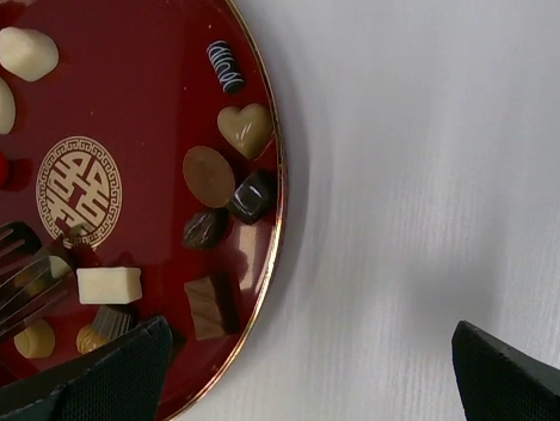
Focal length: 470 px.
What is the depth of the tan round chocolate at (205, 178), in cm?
25.0
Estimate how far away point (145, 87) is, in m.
0.27
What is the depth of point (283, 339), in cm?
25.5
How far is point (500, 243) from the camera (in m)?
0.21
